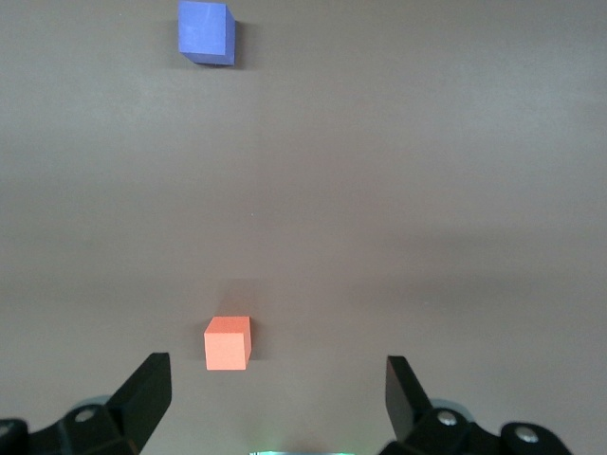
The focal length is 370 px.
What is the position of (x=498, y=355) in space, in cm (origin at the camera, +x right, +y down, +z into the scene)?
(33.0, 21.8, 62.4)

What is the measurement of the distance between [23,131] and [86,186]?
0.12m

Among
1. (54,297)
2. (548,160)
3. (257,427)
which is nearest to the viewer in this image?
(548,160)

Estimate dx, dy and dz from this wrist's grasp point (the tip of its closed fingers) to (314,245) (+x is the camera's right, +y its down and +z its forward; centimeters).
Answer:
(2.4, -3.3, 41.8)

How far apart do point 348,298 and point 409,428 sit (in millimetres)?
486

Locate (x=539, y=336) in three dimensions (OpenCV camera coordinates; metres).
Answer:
(0.396, 0.183, 0.617)

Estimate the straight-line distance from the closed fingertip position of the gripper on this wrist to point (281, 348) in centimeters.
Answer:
47.9

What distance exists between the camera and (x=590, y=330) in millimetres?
614

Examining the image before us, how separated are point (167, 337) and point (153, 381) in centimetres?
53.0

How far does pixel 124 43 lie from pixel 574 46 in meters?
0.64

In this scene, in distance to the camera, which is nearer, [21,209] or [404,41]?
[404,41]

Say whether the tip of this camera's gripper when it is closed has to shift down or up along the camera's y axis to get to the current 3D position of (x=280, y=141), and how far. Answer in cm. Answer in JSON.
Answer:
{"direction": "up", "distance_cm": 19.0}

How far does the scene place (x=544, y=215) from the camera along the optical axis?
0.57 meters

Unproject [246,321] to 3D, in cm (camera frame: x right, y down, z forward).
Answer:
(-9.7, 15.1, 59.5)

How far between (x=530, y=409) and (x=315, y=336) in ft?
1.35

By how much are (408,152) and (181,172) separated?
34.4 cm

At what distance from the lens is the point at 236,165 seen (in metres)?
0.55

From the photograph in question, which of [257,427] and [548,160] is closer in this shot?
[548,160]

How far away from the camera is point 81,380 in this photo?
24.89 inches

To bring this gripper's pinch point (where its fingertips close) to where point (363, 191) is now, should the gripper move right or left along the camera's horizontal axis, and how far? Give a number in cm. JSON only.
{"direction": "right", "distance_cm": 9.9}

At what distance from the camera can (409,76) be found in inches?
20.75

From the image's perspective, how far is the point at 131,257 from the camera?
58.5 cm

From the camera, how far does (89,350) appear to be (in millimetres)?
620

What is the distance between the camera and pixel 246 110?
537 mm

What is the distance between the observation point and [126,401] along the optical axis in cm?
11.5

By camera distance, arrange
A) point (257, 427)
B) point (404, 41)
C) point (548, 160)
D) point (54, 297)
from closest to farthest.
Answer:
point (404, 41)
point (548, 160)
point (54, 297)
point (257, 427)

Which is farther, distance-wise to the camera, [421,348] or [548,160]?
[421,348]
